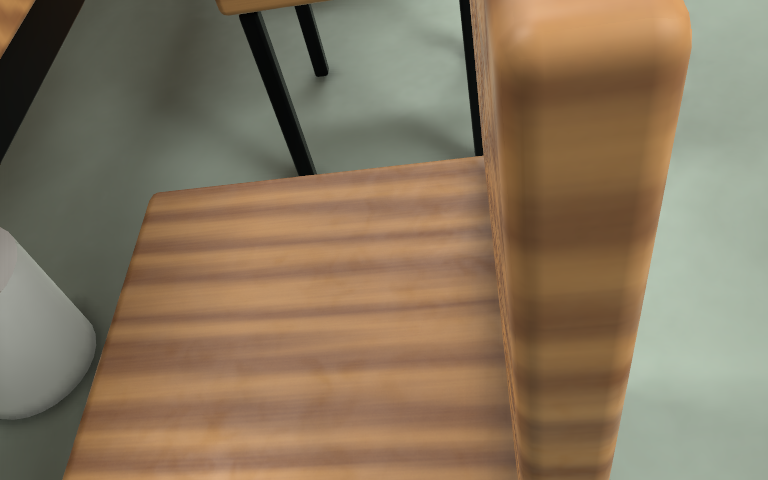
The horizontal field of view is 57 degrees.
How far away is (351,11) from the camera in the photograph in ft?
6.393

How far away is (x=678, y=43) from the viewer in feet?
0.556

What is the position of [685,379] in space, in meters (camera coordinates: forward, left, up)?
(1.112, -0.476, -0.220)

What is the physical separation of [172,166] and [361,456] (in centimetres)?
121.2

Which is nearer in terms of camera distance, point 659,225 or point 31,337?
point 31,337

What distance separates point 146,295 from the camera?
76.5cm

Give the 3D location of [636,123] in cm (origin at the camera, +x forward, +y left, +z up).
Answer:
(18.5, -6.6, 3.1)

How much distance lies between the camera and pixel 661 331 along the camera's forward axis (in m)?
1.172

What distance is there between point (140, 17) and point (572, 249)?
217.0 cm

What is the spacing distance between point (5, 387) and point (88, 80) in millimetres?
1039

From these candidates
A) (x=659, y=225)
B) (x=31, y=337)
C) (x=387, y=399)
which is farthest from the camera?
(x=659, y=225)

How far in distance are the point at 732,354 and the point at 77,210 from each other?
1.378 m

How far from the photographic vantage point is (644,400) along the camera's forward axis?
1102mm

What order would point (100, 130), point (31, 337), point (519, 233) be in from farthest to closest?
point (100, 130)
point (31, 337)
point (519, 233)

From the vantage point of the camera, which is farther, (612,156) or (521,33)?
(612,156)

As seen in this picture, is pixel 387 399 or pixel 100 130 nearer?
pixel 387 399

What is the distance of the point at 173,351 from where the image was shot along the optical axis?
0.711 metres

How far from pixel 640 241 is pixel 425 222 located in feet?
1.769

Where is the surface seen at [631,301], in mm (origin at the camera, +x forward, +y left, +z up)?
(250, -88, -22)

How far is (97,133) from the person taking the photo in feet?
5.884

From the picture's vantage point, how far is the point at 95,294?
1.444 meters

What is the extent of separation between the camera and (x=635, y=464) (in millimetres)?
1042

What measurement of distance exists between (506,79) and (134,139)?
5.620 ft
